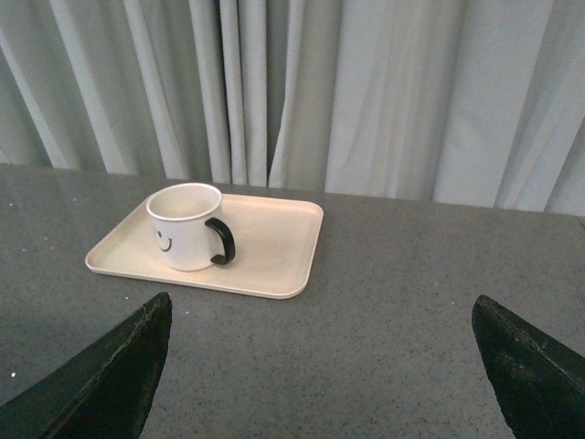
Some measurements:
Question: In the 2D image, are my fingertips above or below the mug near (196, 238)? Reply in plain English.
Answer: In the 2D image, the fingertips are below the mug near (196, 238).

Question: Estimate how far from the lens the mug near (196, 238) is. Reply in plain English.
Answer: Maybe 44.4 cm.

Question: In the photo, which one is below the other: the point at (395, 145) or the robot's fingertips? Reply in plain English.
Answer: The robot's fingertips appear below the point at (395, 145) in the photo.

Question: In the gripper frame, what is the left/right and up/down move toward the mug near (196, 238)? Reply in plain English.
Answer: In the gripper's own frame, pointing the fingers straight at the mug near (196, 238) calls for a shift of 12.7 cm to the left and 16.8 cm down.

